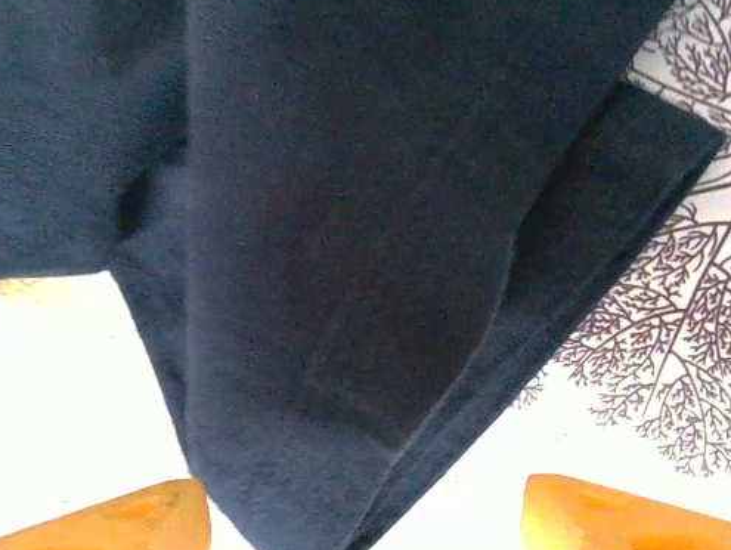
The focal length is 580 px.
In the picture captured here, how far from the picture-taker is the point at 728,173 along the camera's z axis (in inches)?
4.52

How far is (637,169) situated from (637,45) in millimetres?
24

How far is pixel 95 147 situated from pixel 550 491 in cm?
11.5

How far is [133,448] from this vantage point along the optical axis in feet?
0.559

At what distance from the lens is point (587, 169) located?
11.8 centimetres

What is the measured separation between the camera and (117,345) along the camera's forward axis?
17.2 centimetres

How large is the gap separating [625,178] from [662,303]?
0.089 feet

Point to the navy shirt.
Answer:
(327,195)

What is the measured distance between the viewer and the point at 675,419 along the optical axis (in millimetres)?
118

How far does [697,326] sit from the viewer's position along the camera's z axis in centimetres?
11.7

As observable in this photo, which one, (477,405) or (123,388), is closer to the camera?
(477,405)

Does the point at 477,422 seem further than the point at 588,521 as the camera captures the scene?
Yes

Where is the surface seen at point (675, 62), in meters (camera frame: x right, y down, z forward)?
(0.063, -0.043, 0.118)

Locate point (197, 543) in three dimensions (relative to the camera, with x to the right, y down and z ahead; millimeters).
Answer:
(-26, 41, 87)

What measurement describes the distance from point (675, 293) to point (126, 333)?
146mm

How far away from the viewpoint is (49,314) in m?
0.183

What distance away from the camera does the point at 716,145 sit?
0.377ft

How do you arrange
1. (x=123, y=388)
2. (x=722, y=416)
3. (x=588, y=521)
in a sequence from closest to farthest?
(x=588, y=521)
(x=722, y=416)
(x=123, y=388)
